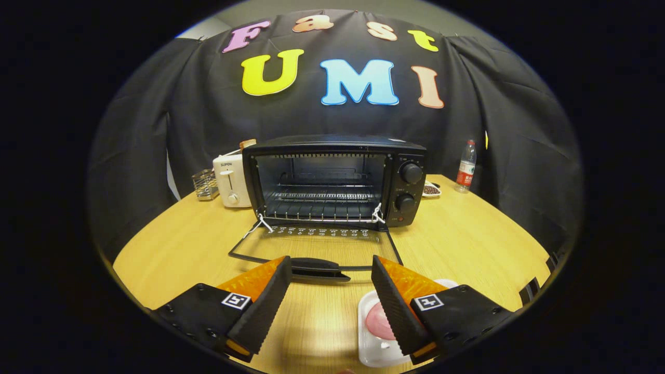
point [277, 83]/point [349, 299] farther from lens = point [277, 83]
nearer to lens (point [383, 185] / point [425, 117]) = point [383, 185]
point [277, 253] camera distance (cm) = 25.3
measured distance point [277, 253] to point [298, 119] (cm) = 62.9
